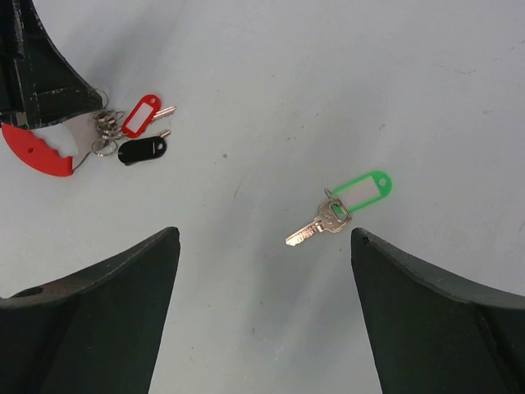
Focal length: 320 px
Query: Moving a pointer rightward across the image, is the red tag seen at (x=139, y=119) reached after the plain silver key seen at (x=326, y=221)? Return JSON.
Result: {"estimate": "no"}
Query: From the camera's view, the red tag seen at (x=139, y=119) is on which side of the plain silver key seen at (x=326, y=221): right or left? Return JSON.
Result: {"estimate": "left"}
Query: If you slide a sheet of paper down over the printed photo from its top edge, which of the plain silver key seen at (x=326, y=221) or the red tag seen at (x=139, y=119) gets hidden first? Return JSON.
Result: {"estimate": "the red tag"}
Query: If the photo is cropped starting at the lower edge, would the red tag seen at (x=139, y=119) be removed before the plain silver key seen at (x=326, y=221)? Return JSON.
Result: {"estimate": "no"}
